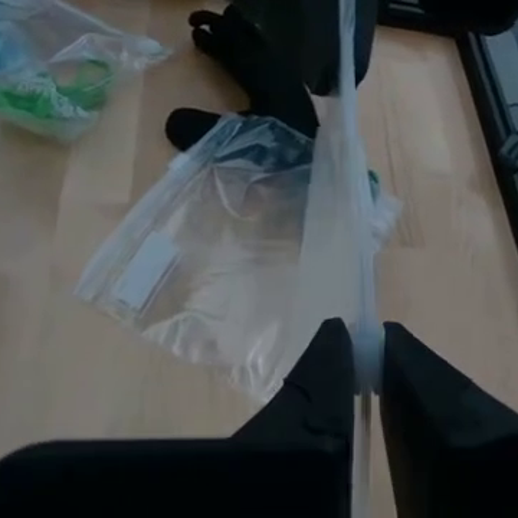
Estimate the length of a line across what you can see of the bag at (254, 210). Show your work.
Real span: about 17.3 cm
Endpoints: (169, 349), (301, 136)
Apparent span = sqrt((301 - 169)^2 + (349 - 136)^2) = 251 px
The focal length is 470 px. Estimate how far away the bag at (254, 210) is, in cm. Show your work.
Distance from the camera = focal length * real span / apparent span = 470 * 17.3 / 251 = 32.4 cm
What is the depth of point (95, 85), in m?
0.34
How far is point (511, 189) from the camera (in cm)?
39.4
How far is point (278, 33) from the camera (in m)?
0.13
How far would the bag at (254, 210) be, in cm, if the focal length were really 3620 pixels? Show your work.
Distance from the camera = focal length * real span / apparent span = 3620 * 17.3 / 251 = 249.5 cm
